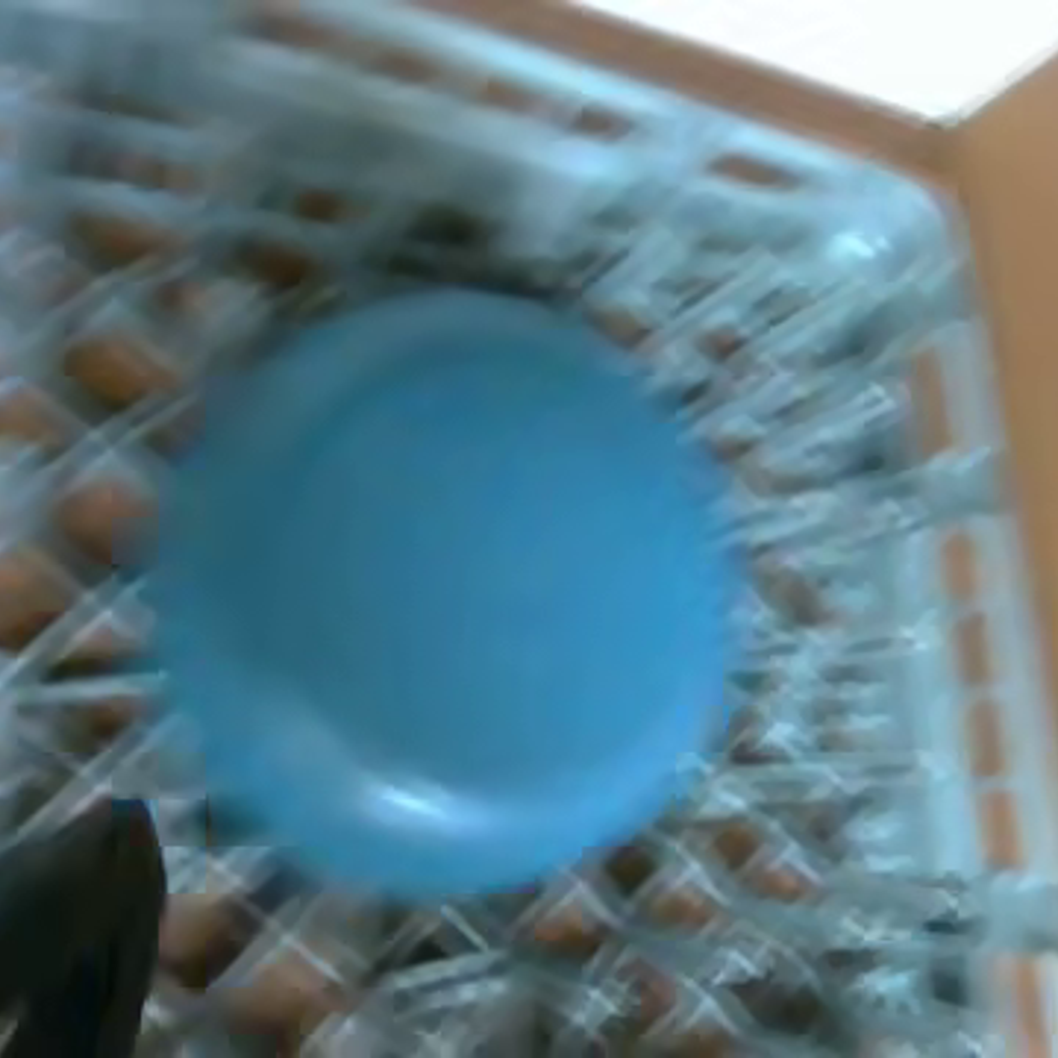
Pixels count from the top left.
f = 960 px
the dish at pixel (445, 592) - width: 18 centimeters
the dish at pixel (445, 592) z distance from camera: 28 centimeters
